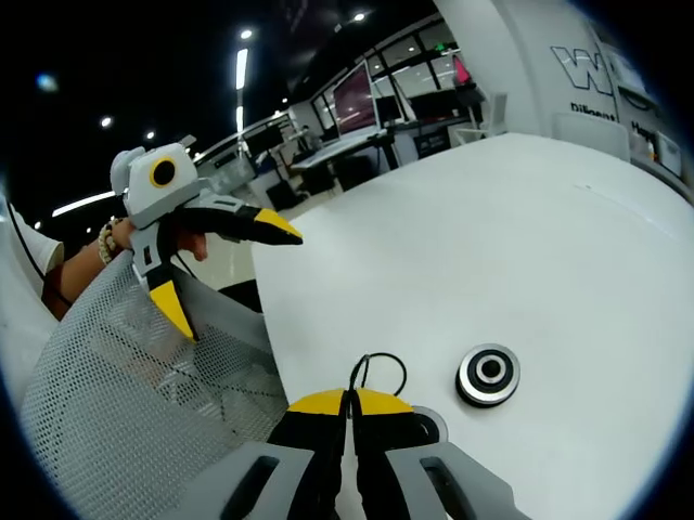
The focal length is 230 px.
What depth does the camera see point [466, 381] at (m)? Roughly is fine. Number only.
0.11
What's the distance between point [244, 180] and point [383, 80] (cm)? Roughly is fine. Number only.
322
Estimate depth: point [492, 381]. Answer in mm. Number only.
104
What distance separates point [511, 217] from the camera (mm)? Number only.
249
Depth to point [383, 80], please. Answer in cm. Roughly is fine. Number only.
289
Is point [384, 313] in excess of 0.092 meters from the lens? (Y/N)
Y
